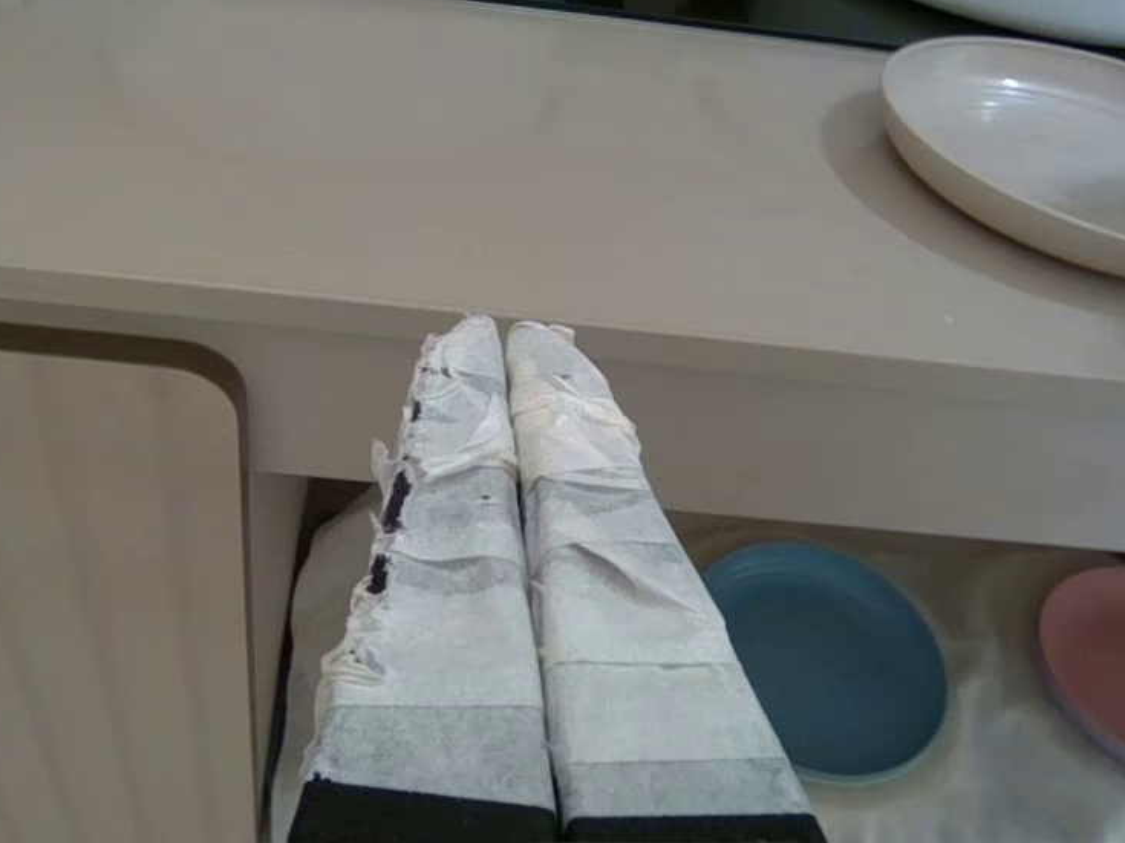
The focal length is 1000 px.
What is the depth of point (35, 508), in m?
0.412
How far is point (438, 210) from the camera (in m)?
0.392
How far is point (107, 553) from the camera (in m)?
0.429
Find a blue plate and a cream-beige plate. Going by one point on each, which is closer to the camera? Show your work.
Blue plate: at (836, 646), depth ≈ 77.8 cm
Cream-beige plate: at (1087, 153), depth ≈ 48.4 cm
Depths: 48.4 < 77.8
Answer: cream-beige plate
